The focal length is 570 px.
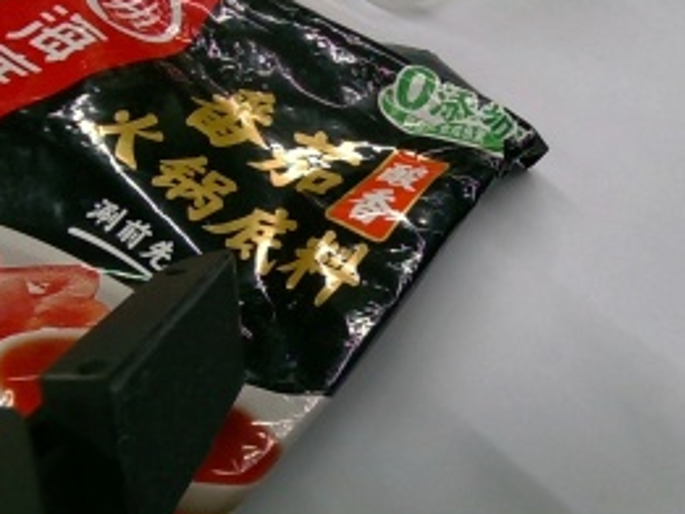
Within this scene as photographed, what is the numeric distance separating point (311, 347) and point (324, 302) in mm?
11

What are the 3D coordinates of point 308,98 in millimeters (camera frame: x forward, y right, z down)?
(160, -9, -44)

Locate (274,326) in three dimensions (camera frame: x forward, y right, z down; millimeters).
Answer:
(119, -13, 14)

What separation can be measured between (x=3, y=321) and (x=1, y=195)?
3.5cm

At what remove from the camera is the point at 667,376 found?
0.462 feet

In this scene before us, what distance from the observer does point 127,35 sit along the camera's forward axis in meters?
0.164

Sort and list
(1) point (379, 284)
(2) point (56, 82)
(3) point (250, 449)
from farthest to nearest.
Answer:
1. (2) point (56, 82)
2. (1) point (379, 284)
3. (3) point (250, 449)

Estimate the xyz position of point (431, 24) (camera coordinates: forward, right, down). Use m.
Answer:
(0.225, 0.036, -0.094)

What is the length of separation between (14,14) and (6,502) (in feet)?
0.491

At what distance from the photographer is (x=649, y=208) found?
0.572 ft

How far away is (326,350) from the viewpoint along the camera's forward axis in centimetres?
11.4

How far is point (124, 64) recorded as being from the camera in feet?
0.512

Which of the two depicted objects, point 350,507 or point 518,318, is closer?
point 350,507

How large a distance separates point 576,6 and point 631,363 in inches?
6.93

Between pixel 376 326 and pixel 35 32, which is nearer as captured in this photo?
pixel 376 326

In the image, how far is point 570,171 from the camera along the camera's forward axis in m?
0.182

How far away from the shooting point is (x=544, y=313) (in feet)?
0.494

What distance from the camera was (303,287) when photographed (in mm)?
124

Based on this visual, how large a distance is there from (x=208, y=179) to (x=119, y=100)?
0.101ft

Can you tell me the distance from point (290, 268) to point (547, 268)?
0.077m

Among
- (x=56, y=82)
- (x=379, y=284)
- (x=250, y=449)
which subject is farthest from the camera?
(x=56, y=82)

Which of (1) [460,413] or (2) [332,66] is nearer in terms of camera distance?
(1) [460,413]

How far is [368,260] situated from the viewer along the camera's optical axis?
12.7 centimetres
